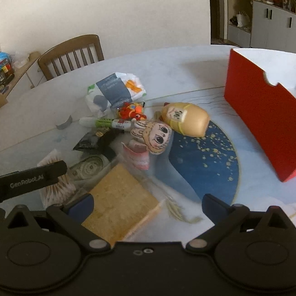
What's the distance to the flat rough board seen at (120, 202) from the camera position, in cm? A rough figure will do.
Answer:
Estimated at 18 cm.
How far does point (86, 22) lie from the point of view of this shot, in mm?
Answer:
I'd estimate 829 mm.
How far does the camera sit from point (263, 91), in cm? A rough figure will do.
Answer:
Its depth is about 19 cm.
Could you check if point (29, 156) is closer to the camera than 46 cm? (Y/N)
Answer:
Y
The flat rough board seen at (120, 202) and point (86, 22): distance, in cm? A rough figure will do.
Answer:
Straight line: 114 cm.
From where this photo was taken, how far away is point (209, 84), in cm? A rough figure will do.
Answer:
Point (209, 84) sits about 33 cm away.
